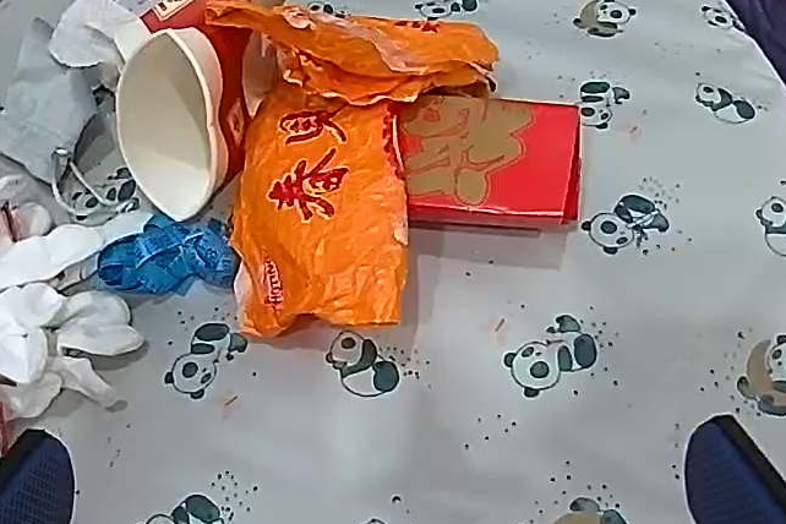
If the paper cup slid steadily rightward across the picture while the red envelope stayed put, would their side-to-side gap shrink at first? yes
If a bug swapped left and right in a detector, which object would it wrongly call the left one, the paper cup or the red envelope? the red envelope
